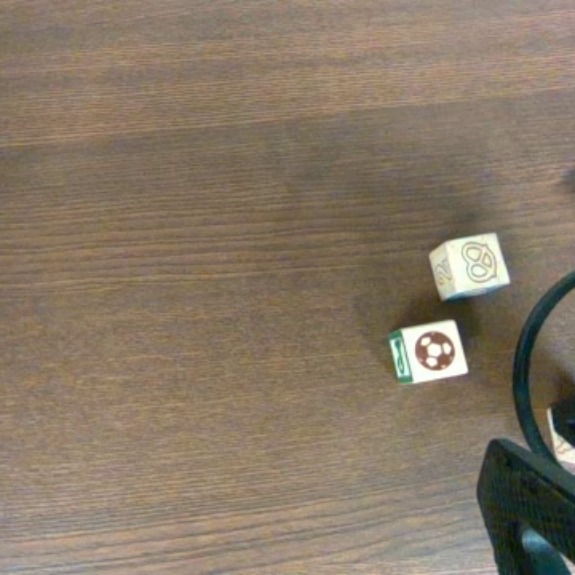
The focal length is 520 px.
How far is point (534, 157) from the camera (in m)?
0.33
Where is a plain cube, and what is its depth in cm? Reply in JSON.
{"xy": [468, 262], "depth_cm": 29.0}
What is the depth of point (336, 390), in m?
0.31
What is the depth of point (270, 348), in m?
0.32
